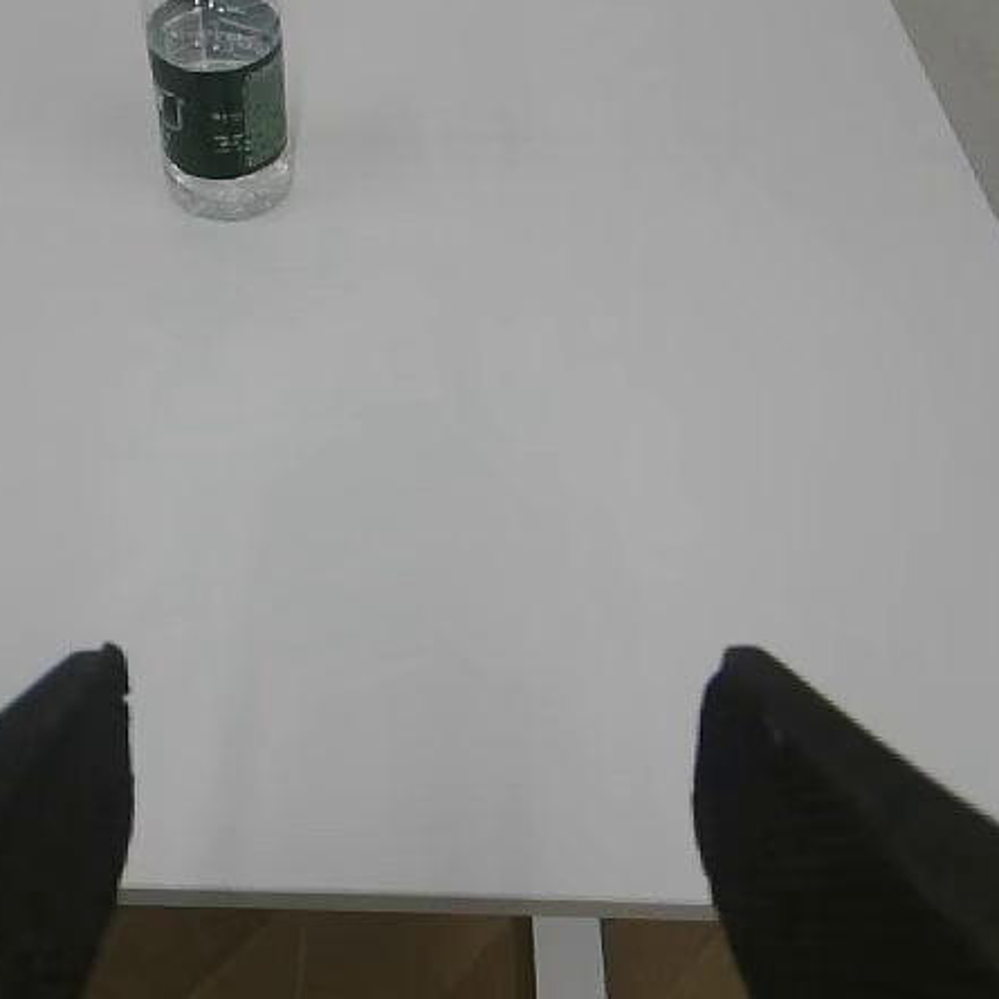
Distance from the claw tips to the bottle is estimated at 15.4in.
